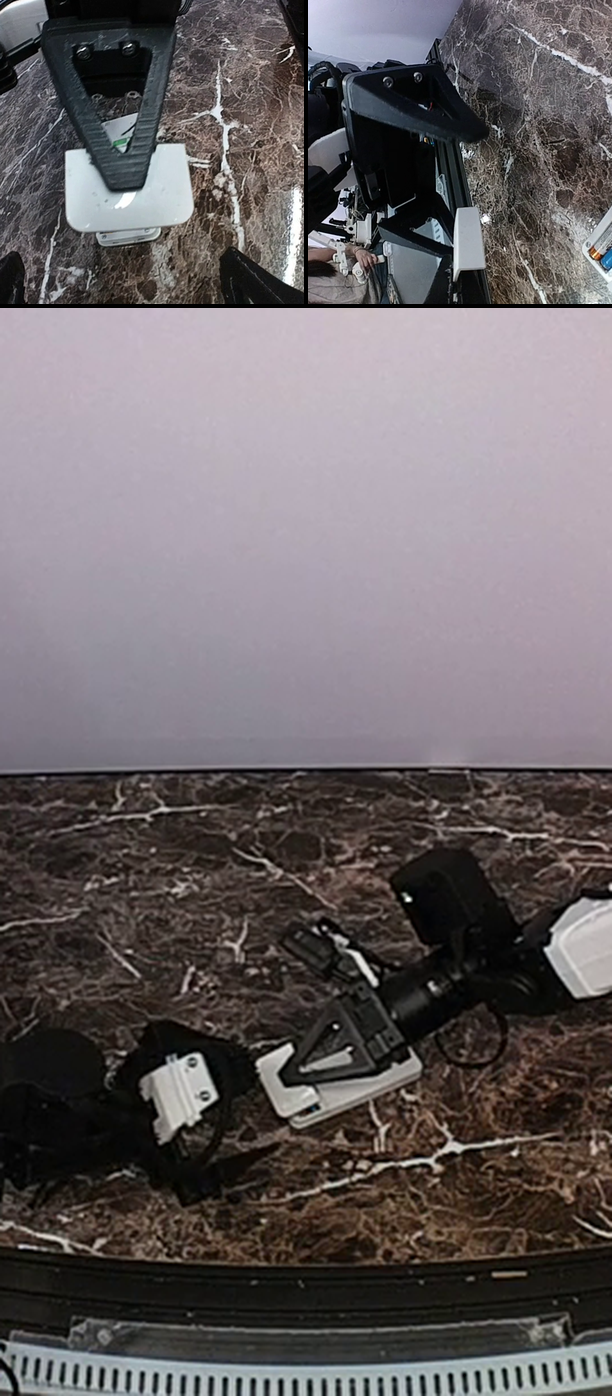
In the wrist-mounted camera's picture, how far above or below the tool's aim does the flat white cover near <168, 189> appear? up by 3.1 centimeters
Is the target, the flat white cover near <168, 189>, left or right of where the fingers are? right
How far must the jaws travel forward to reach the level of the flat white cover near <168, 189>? 1.6 centimeters
